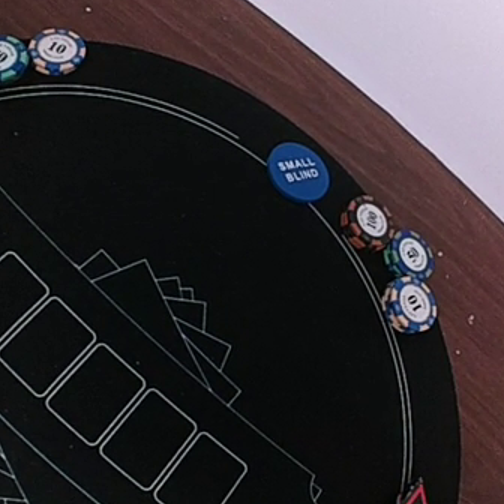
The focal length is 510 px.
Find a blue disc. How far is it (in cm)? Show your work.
Position in the image: (299, 171)
Edge pixels: (275, 149), (321, 195)
Span in pixels = sqrt((321 - 275)^2 + (195 - 149)^2) = 65 px
Physical span: about 4.7 cm
Distance from the camera = focal length * physical span / span in pixels = 510 * 4.7 / 65 = 36.9 cm
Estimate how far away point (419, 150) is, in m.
0.446
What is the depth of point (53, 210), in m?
0.262
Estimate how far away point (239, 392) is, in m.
0.278
